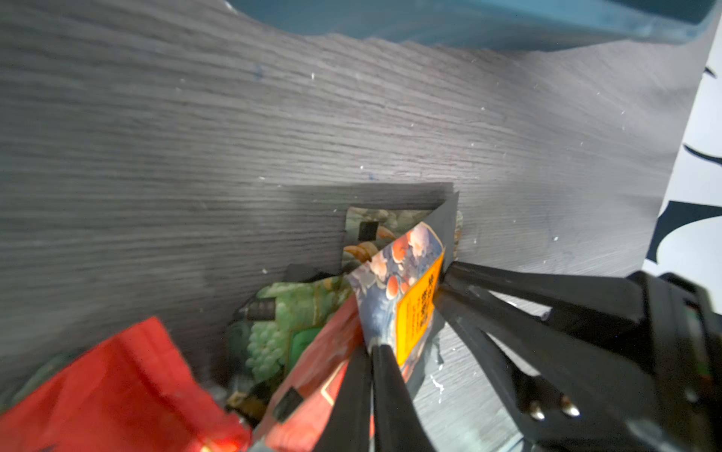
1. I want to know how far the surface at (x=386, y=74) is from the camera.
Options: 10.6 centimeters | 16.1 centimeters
10.6 centimeters
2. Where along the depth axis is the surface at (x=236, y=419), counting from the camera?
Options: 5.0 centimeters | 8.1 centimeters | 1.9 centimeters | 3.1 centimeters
8.1 centimeters
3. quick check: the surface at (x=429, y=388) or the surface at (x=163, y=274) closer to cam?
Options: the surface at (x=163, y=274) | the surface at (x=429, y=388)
the surface at (x=163, y=274)
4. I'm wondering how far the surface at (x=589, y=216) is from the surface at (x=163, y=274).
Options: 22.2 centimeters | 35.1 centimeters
35.1 centimeters
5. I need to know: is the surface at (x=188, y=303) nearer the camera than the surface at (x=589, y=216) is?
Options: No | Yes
Yes
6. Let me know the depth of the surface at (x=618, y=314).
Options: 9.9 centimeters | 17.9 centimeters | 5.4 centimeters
9.9 centimeters
